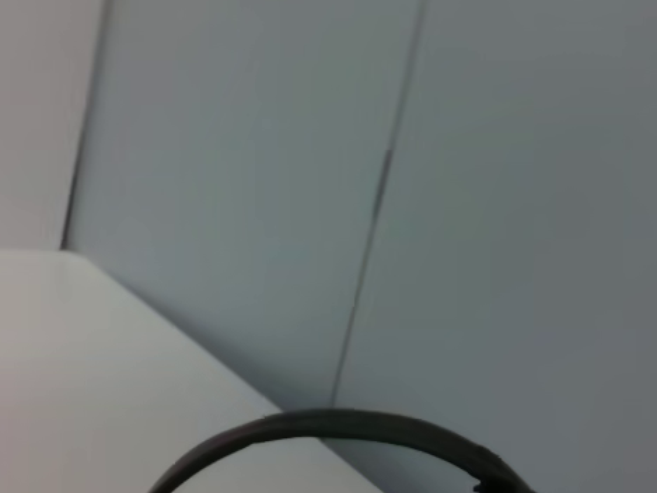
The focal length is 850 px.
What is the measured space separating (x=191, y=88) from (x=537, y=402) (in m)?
0.406

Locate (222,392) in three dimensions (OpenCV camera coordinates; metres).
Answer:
(-0.076, 0.104, 0.615)

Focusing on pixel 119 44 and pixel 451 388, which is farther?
pixel 119 44

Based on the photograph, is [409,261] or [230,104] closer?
[409,261]

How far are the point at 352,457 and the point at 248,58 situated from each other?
12.46 inches

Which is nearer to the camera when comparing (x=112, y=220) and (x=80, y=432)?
(x=80, y=432)

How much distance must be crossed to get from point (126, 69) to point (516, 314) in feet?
1.540

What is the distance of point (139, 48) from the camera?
780mm

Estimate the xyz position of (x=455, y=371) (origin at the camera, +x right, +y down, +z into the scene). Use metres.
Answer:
(0.079, 0.078, 0.528)

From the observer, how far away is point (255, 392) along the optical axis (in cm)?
63.3

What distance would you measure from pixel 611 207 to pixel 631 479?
0.462 feet

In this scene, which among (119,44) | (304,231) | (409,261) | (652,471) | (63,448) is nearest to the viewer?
(652,471)

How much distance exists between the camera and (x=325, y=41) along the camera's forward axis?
0.611m

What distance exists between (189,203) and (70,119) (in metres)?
0.172

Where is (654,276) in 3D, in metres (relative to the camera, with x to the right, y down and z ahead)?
(0.166, 0.015, 0.427)

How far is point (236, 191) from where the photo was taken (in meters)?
0.687

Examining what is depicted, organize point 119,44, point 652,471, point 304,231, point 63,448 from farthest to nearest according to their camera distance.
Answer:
point 119,44
point 304,231
point 63,448
point 652,471

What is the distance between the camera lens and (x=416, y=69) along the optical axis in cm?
55.0

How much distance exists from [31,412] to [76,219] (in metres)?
0.369

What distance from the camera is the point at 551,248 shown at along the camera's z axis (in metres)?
0.475

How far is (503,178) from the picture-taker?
1.643 feet

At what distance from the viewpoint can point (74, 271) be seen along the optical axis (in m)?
0.794

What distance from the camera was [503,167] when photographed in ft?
1.642
